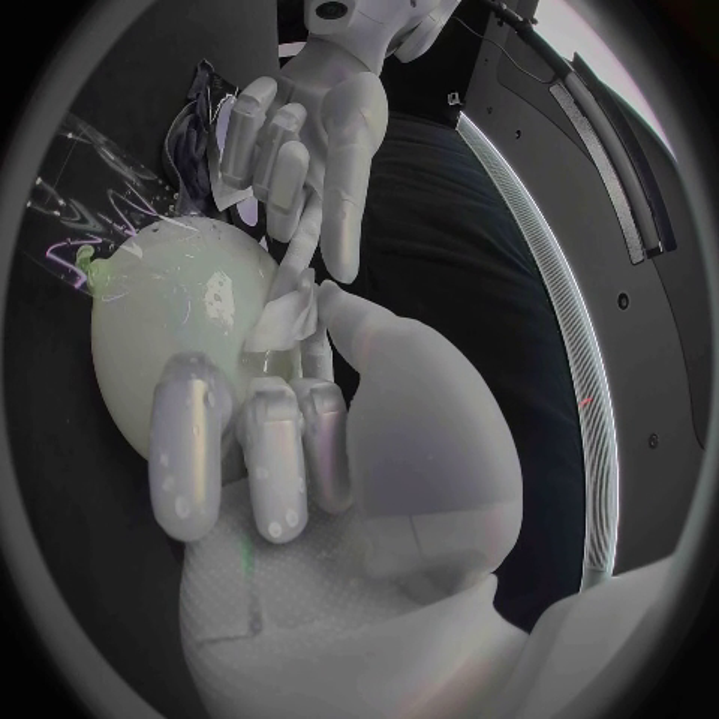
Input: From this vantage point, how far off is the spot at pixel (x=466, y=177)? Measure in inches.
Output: About 48.4 inches.
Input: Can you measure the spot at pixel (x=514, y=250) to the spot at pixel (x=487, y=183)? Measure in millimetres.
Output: Around 679 millimetres.
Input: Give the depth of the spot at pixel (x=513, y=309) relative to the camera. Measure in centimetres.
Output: Estimated at 90.9 centimetres.
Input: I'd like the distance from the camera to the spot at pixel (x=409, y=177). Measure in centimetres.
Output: I'd say 106.9 centimetres.
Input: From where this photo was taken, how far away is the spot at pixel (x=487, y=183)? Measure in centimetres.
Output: 128.3 centimetres or so.
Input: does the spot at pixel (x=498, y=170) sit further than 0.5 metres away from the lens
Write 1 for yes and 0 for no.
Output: 1
